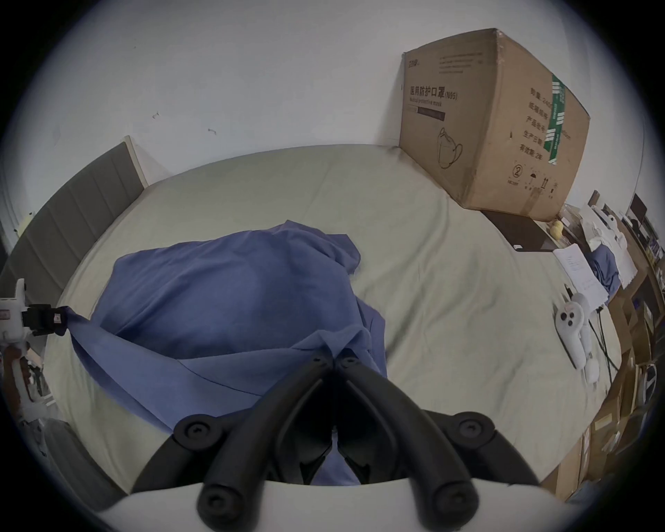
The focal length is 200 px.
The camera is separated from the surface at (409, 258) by 12 in.
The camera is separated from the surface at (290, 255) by 11 in.
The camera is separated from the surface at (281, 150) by 31 in.
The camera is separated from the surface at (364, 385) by 3 in.
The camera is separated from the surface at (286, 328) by 9 in.
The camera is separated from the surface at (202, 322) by 9 in.
